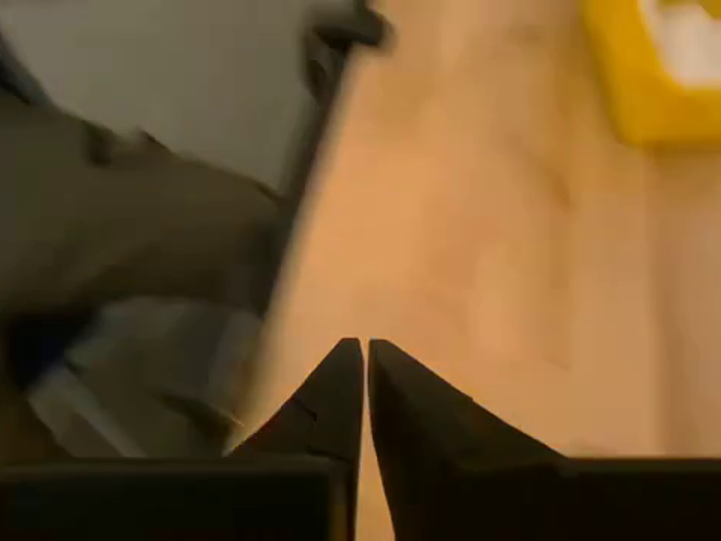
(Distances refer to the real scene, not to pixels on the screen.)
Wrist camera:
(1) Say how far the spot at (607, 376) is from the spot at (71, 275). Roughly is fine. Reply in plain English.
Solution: About 0.51 metres apart.
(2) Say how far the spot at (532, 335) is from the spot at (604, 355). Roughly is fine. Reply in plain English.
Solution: About 0.04 metres apart.
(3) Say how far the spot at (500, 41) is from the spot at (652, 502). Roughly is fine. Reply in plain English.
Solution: About 0.38 metres apart.
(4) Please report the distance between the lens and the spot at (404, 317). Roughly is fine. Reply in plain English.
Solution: The depth is 0.26 metres.
